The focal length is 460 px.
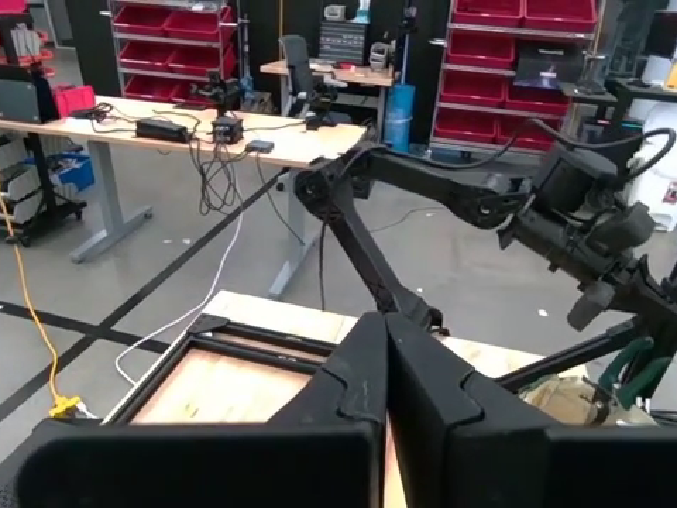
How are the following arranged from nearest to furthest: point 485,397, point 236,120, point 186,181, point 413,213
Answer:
point 485,397 < point 236,120 < point 413,213 < point 186,181

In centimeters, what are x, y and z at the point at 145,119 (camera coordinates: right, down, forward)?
(-94.7, -66.2, 224.9)

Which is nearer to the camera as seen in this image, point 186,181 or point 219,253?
point 219,253

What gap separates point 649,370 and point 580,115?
4.10 metres

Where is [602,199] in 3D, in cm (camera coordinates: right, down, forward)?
(30.1, -6.2, 51.4)

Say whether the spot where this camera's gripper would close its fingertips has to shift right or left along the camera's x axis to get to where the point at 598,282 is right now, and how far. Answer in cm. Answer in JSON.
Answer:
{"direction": "right", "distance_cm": 27.7}

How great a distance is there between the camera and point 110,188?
2784 mm

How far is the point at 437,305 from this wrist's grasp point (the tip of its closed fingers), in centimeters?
249.1

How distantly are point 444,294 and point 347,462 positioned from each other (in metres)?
2.66

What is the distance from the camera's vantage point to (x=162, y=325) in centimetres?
221.9

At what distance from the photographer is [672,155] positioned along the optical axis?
3348 mm

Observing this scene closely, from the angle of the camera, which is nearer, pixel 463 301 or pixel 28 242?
pixel 463 301

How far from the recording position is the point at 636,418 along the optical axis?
578 mm

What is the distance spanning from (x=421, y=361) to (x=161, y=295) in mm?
2559

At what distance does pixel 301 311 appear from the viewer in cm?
95.8

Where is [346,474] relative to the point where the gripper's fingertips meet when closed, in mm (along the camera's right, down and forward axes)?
(-11, -3, -73)

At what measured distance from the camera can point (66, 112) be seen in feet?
7.80

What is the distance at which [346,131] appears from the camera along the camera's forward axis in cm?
252.5

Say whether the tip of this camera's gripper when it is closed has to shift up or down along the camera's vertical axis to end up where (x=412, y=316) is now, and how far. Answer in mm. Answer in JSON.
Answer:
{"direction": "down", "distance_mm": 79}

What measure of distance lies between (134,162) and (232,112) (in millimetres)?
1995

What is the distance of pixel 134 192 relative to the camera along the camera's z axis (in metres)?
3.58

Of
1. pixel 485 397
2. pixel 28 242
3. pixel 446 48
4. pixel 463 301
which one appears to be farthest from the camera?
pixel 446 48

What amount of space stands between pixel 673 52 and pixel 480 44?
1.54 meters

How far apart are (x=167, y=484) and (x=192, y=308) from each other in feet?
8.03

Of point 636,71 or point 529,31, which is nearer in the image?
point 636,71

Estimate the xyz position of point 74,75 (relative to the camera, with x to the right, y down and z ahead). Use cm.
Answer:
(-281.3, -189.8, 485.6)

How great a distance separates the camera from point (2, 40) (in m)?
2.40
